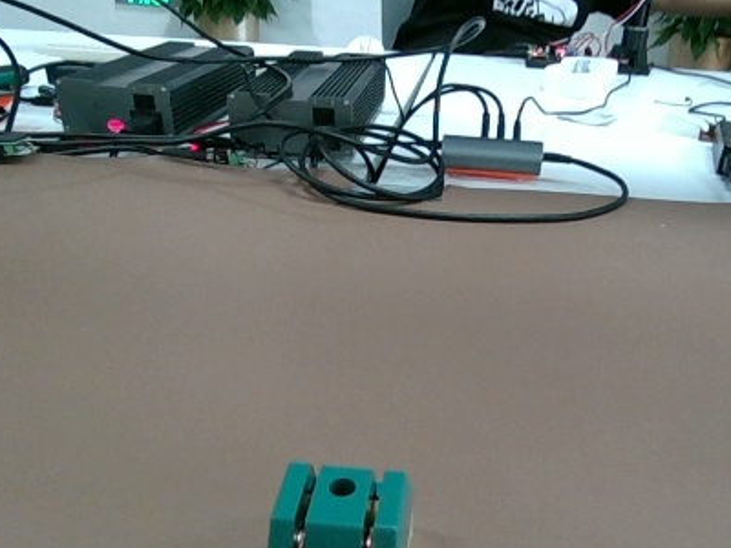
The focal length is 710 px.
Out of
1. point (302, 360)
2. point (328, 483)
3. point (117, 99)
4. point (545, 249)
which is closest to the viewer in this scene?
point (328, 483)

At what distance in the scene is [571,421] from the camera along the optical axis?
1.095 ft

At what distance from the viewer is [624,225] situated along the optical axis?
1.813ft

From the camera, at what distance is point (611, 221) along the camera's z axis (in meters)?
0.560

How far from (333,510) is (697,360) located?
0.254 meters

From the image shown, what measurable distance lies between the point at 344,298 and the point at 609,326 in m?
0.162

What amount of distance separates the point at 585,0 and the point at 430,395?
1.651 m

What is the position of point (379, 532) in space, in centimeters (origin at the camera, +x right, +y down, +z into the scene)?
(0.4, 8.0, 21.3)

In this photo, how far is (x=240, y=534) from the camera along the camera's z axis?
27.2cm

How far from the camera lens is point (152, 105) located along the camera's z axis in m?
0.720

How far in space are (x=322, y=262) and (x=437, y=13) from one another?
1273 millimetres

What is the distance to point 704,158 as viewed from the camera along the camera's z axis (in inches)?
29.48

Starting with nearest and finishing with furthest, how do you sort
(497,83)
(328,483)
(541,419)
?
(328,483) < (541,419) < (497,83)

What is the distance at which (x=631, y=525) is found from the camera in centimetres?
27.2

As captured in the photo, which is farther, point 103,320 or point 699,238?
point 699,238

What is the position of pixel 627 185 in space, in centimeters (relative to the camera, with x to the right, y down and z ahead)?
(24.8, -8.4, 66.2)

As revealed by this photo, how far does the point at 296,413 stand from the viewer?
34.0 centimetres

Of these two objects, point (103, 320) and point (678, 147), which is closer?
point (103, 320)

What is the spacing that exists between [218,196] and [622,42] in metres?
0.847

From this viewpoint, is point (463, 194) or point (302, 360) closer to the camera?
point (302, 360)

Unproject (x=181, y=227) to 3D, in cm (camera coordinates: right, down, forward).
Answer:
(-13.5, -3.3, 54.0)

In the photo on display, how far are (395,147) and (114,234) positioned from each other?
27.4 centimetres

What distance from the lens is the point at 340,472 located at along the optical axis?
0.771 ft
